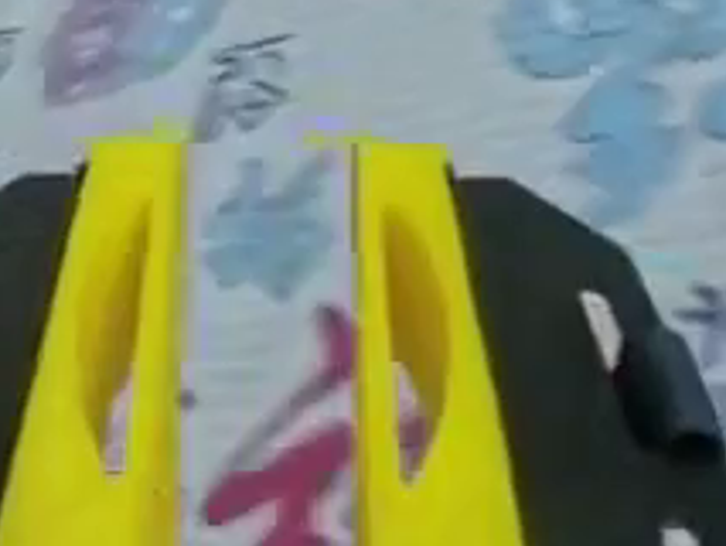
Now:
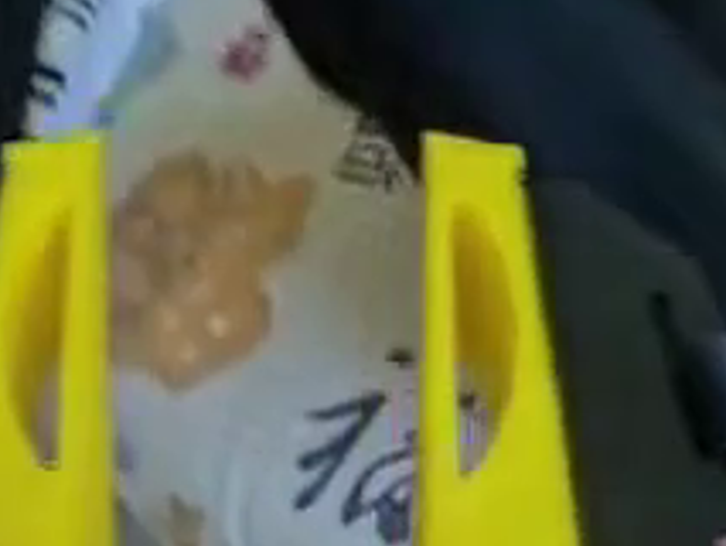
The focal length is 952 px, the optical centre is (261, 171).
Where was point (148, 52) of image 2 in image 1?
out of view
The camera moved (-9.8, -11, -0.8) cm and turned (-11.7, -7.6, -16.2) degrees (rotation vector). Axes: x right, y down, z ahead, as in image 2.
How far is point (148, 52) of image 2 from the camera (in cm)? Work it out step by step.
Same point in image 1: out of view, so can't triangulate
Depth by eye ≈ 80.1 cm
